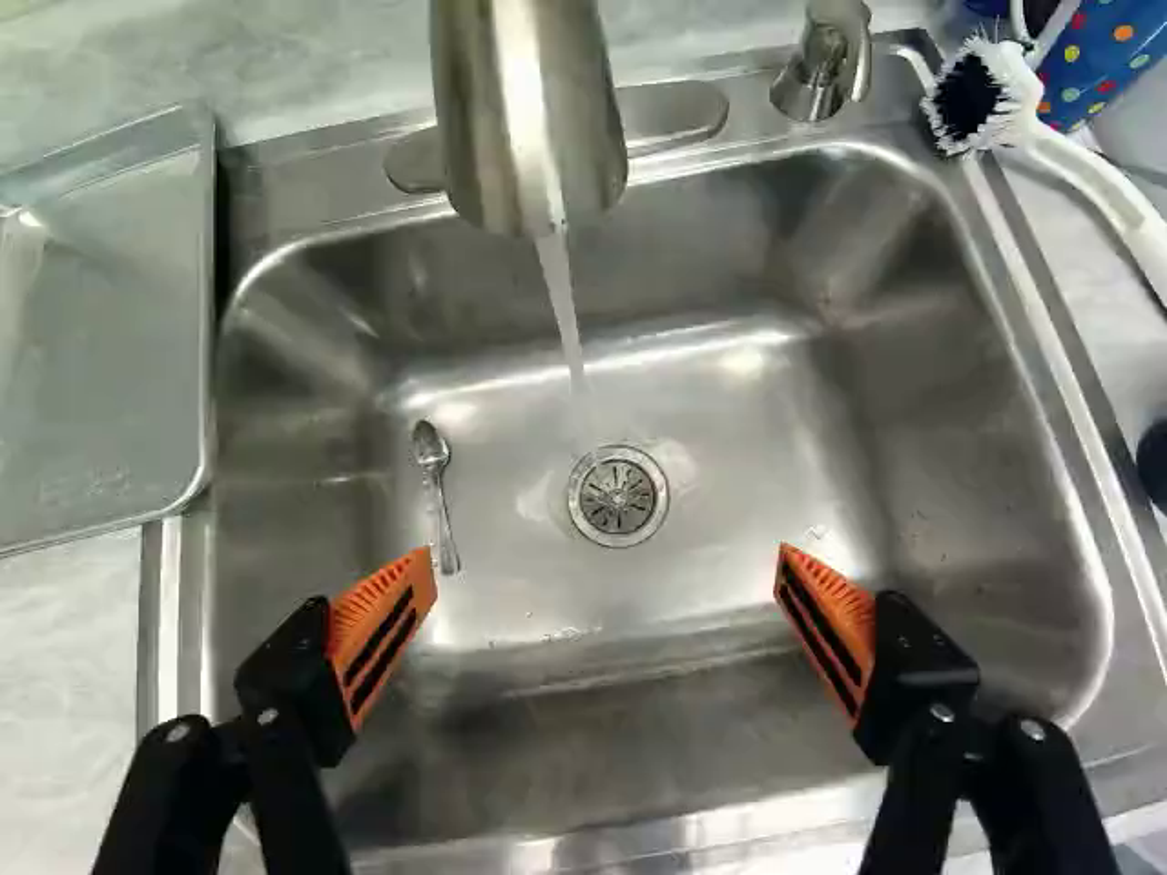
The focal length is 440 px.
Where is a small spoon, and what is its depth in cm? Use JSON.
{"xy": [438, 494], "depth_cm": 48.7}
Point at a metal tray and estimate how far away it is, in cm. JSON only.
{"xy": [99, 345], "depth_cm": 30.7}
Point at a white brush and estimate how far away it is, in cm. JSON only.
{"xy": [1074, 154], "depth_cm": 27.5}
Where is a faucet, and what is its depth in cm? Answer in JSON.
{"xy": [529, 119], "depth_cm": 10.3}
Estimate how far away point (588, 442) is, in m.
0.500
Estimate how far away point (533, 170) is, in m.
0.107
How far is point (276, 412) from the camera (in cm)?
33.0
